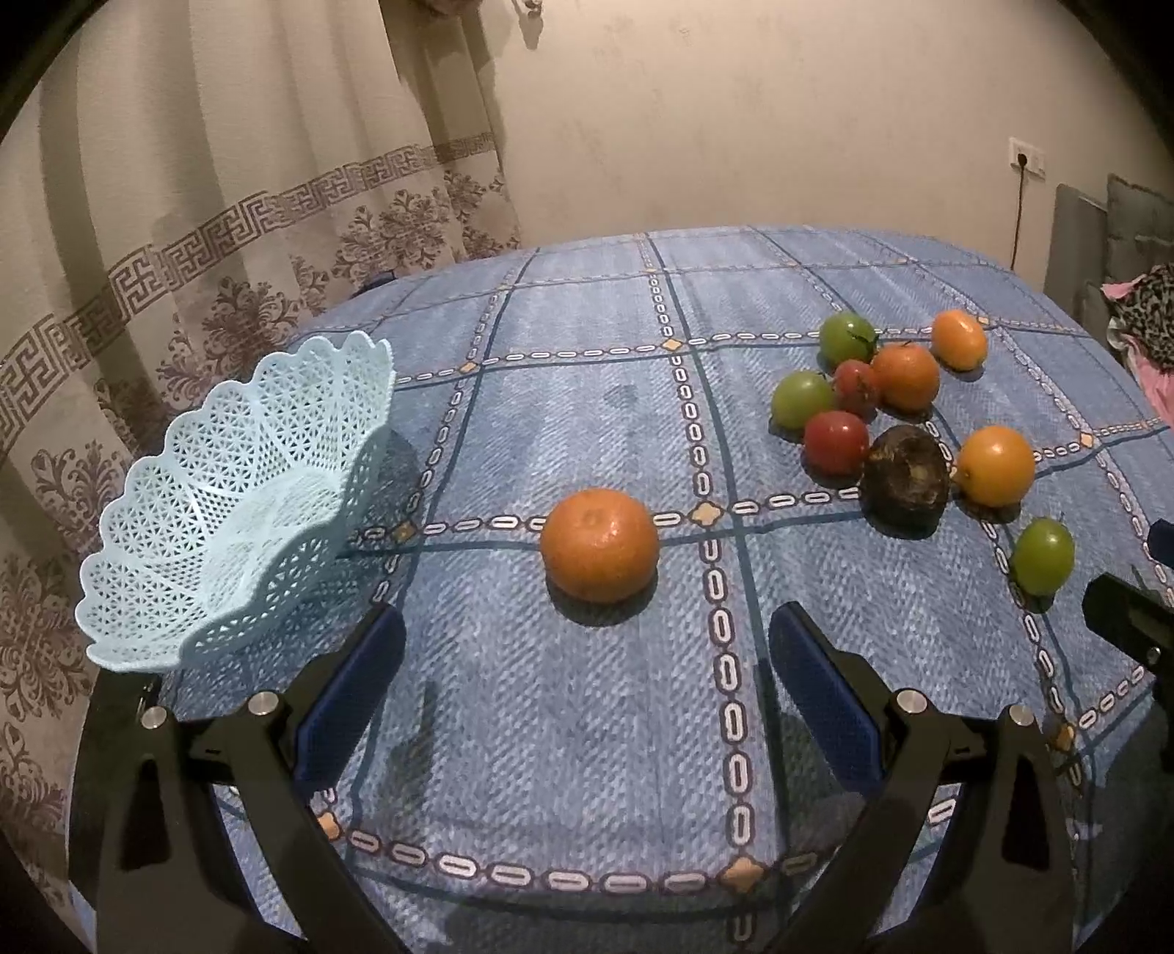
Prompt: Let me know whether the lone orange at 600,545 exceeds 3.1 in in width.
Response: No

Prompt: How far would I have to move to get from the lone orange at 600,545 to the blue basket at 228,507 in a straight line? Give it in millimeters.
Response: 237 mm

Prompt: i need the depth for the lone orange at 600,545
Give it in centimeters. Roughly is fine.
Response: 13 cm

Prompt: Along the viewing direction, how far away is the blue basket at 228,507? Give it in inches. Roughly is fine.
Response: 8 in

